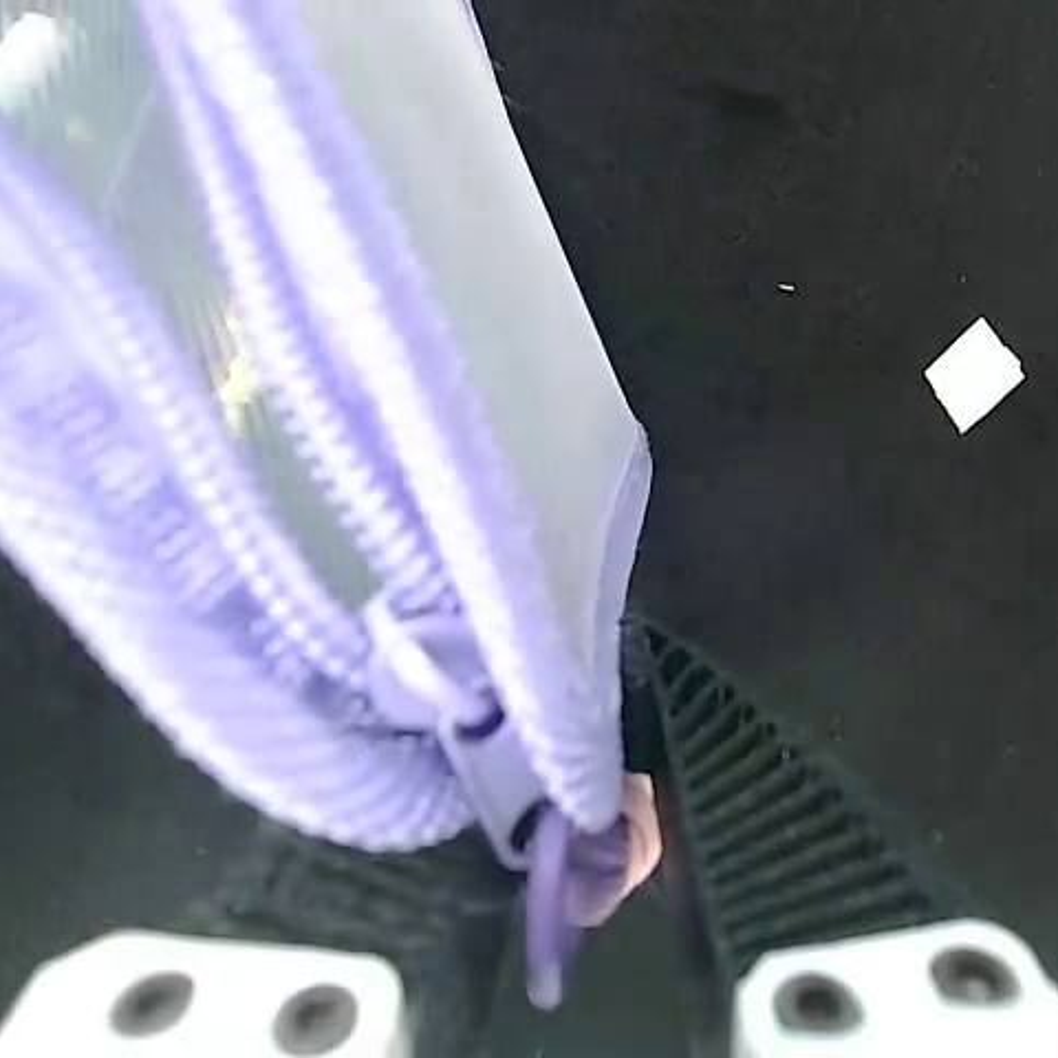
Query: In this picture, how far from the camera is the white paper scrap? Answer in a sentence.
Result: Along the camera's viewing axis, the white paper scrap is 27.9 centimetres out.
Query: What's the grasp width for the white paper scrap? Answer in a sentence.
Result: The white paper scrap is approximately 2.5 centimetres in width.
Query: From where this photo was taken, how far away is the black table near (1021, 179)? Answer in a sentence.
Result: The black table is at a depth of 27.2 centimetres.
